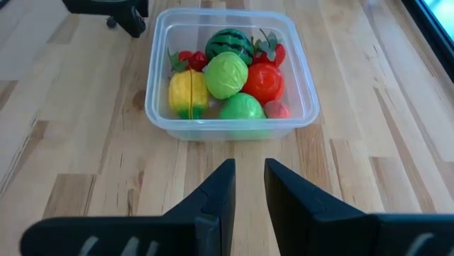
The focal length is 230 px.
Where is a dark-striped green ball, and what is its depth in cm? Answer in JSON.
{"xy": [229, 40], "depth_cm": 27.8}
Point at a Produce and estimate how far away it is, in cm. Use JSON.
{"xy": [225, 72], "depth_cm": 24.4}
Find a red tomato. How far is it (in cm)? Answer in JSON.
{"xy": [264, 86], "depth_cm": 27.3}
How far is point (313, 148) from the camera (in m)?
0.29
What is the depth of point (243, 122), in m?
0.22
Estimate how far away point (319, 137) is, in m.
0.30
